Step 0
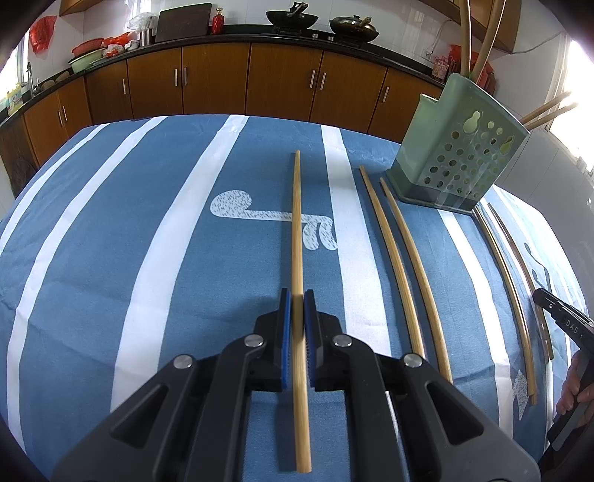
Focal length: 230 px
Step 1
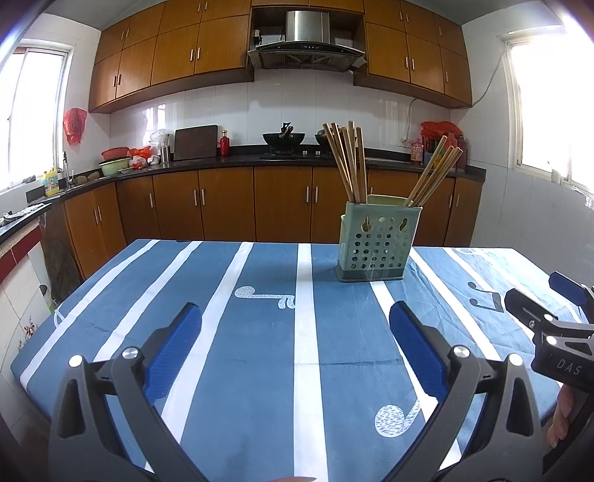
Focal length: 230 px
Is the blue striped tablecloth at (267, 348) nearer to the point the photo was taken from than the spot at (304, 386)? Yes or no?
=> no
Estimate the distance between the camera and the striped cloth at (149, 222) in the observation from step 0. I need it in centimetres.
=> 14.9cm
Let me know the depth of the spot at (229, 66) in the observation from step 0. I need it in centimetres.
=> 89.9cm
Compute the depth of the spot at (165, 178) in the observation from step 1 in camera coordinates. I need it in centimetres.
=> 136.1cm
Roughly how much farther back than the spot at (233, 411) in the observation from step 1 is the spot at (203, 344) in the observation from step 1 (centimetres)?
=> 8.0cm
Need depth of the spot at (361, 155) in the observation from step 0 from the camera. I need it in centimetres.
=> 26.3cm
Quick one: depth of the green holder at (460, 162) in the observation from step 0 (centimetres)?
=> 17.5cm
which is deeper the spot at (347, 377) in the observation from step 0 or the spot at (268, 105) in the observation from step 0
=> the spot at (268, 105) in the observation from step 0
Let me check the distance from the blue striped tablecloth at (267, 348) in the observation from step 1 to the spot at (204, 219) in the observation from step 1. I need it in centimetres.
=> 142.0cm
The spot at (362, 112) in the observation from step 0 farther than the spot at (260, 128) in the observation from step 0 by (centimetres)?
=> 90.1cm
